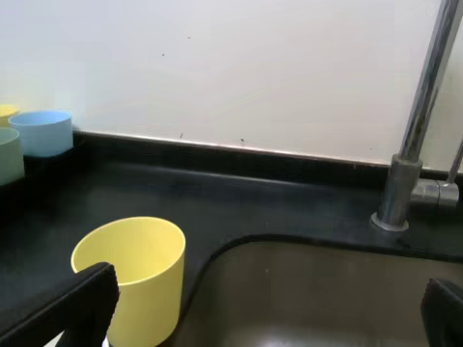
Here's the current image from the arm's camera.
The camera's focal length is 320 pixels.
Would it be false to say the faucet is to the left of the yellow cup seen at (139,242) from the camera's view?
yes

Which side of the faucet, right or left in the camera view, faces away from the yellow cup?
right

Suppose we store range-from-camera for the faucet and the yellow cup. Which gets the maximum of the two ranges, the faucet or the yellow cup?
the faucet

